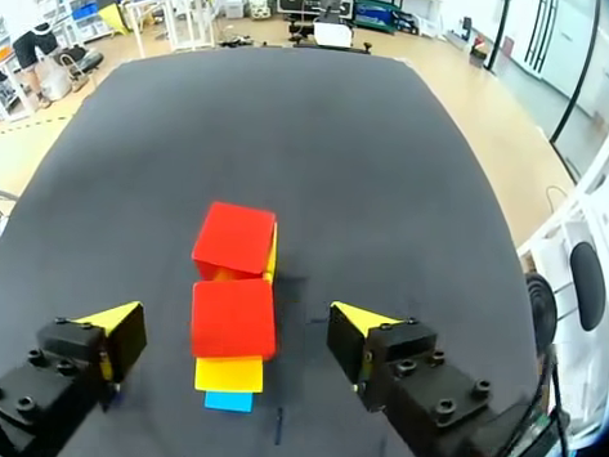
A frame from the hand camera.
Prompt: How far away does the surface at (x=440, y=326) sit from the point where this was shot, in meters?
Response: 0.216 meters.

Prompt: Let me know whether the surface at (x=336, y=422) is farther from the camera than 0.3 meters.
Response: No.

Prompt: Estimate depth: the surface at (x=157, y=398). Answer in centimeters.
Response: 15.7 centimeters.

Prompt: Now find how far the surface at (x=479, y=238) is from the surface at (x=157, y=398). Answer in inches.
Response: 13.9 inches.

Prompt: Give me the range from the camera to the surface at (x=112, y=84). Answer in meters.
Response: 0.382 meters.

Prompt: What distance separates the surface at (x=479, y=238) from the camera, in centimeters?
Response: 27.3 centimeters.

